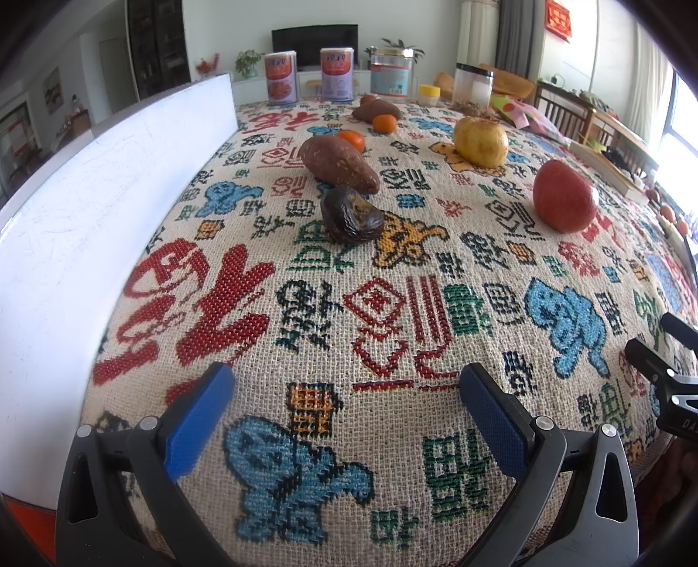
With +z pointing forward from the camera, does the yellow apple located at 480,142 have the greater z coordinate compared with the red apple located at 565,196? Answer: Yes.
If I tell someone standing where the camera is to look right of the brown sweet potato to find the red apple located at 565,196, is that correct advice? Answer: Yes.
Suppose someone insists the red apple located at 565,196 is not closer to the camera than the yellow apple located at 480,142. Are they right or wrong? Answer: Wrong.
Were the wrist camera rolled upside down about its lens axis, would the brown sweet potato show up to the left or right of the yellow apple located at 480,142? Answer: Right.
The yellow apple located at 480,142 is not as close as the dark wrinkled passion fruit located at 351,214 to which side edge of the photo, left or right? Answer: Left.
